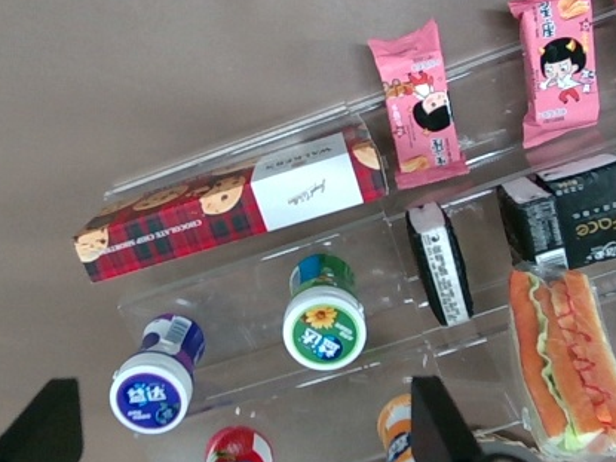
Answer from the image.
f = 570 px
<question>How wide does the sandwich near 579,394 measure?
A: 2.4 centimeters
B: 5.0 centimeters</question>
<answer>B</answer>
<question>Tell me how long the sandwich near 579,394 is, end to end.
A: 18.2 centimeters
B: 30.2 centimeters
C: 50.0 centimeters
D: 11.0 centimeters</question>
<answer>D</answer>
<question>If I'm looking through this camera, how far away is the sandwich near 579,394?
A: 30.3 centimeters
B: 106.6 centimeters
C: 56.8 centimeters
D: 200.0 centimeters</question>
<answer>A</answer>
